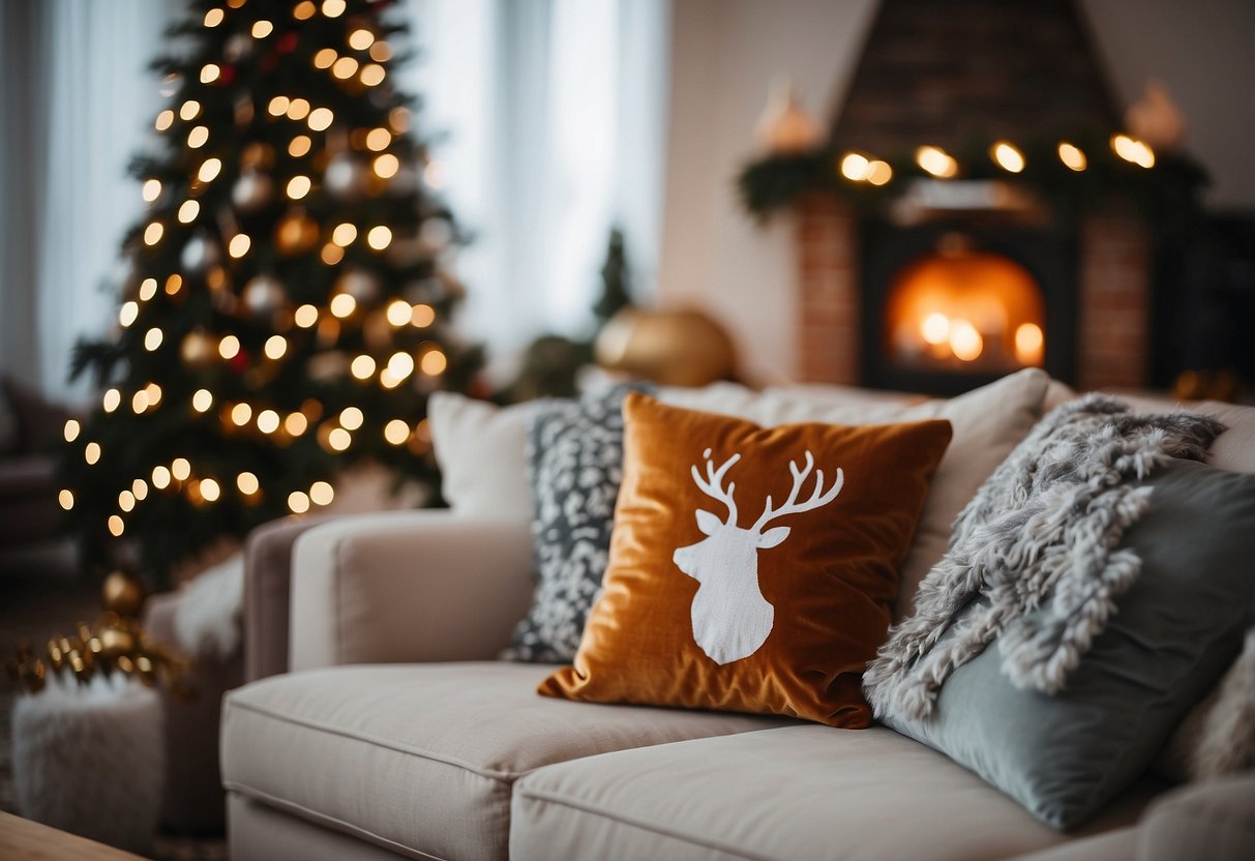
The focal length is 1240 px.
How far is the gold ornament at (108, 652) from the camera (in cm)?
200.0
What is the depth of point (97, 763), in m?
1.960
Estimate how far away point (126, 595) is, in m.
2.713
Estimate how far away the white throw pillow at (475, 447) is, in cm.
215.0
